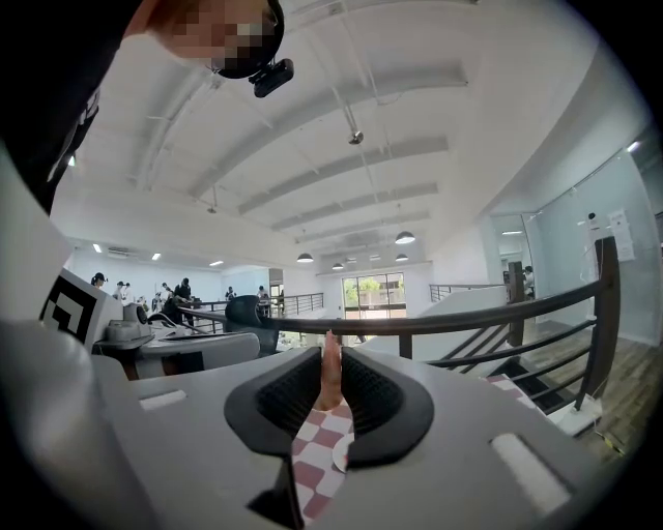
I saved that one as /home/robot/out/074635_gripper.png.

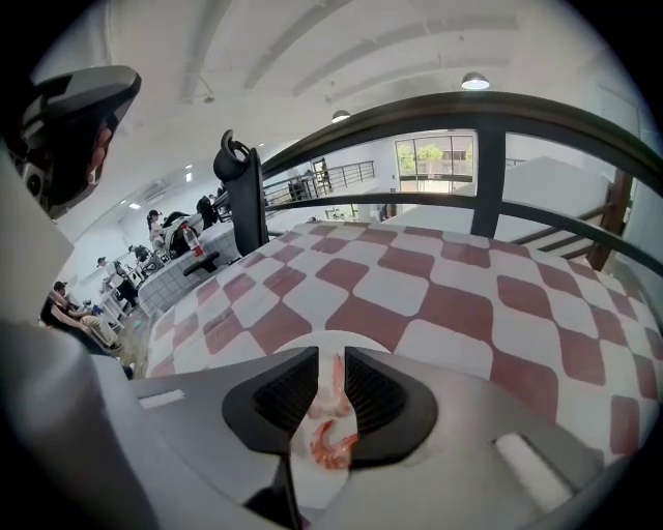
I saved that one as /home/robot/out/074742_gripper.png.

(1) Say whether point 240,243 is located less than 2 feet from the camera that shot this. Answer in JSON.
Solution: {"estimate": false}
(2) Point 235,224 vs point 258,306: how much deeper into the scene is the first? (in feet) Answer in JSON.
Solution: {"estimate_ft": 1.7}
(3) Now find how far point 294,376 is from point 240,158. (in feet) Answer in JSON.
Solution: {"estimate_ft": 2.3}
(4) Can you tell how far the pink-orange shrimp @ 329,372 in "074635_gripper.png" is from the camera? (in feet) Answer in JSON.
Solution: {"estimate_ft": 0.3}
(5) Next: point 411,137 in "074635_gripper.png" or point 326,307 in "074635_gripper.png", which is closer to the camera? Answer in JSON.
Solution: {"estimate": "point 411,137 in \"074635_gripper.png\""}
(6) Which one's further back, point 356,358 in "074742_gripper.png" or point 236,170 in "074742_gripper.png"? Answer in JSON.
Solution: {"estimate": "point 236,170 in \"074742_gripper.png\""}
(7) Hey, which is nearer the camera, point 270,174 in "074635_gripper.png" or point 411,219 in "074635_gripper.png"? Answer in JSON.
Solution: {"estimate": "point 270,174 in \"074635_gripper.png\""}
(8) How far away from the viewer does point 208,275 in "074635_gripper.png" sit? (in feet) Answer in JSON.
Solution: {"estimate_ft": 14.0}
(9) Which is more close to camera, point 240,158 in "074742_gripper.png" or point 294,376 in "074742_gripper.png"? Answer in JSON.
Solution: {"estimate": "point 294,376 in \"074742_gripper.png\""}
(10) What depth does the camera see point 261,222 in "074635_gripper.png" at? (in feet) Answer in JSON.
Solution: {"estimate_ft": 15.8}
